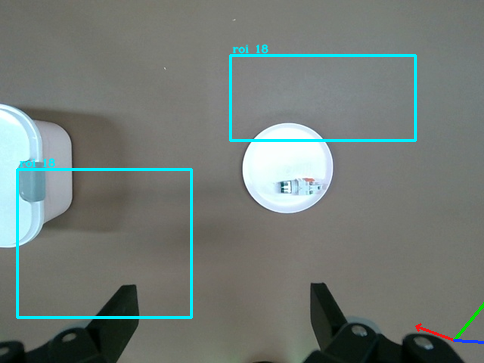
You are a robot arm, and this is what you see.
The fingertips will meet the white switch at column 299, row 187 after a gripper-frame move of five inches right, zero inches up and seventeen inches forward.
